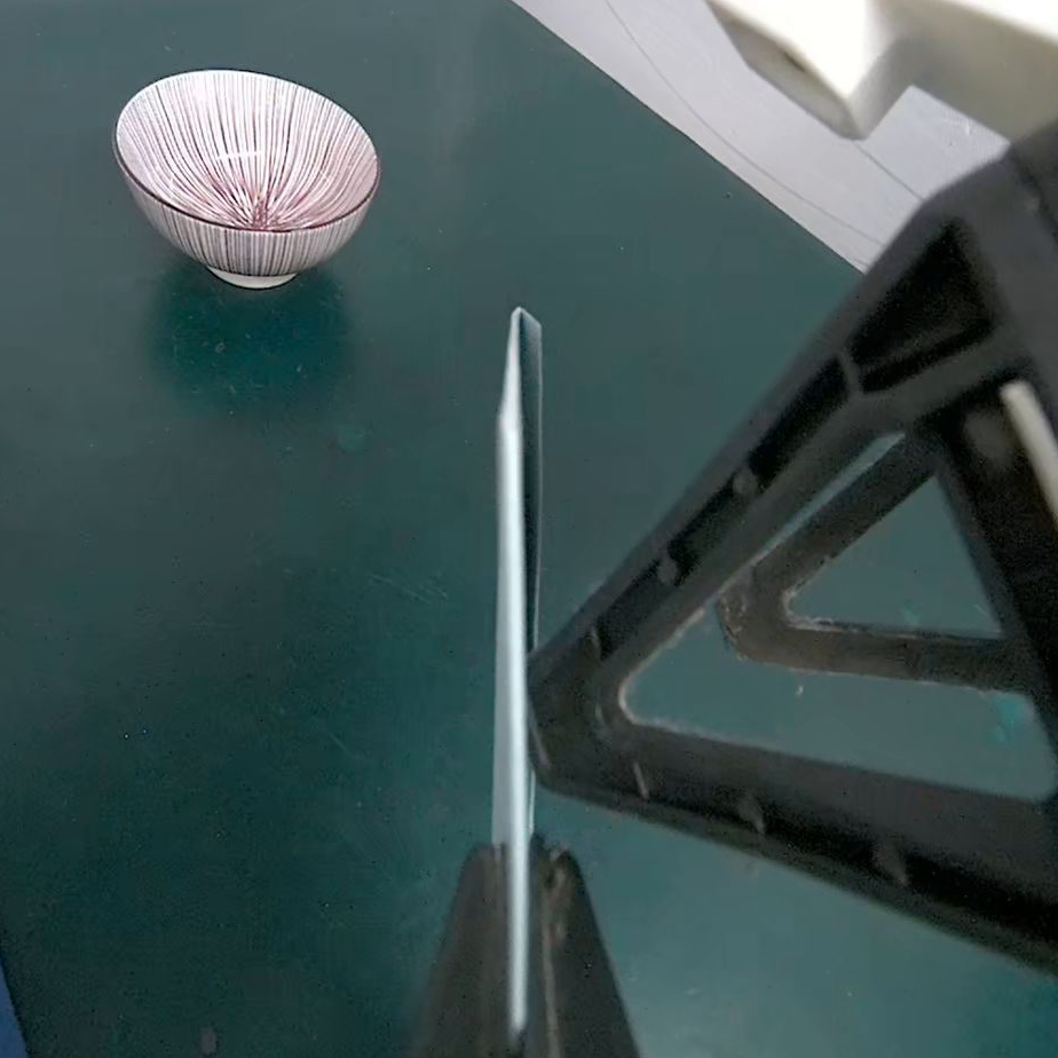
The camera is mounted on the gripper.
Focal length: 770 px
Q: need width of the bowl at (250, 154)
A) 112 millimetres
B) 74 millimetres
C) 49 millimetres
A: A
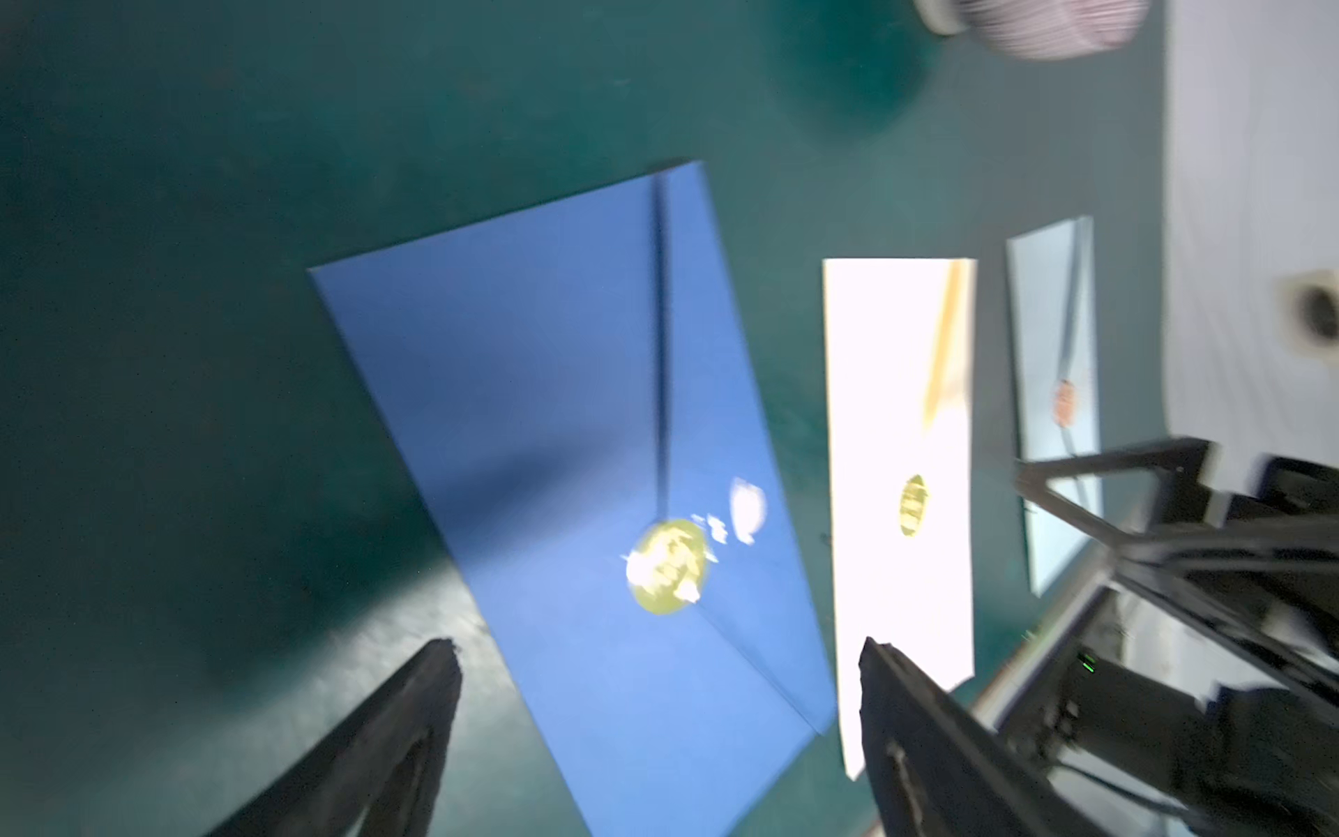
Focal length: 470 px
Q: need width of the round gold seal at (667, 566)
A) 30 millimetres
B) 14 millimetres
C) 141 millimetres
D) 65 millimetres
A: A
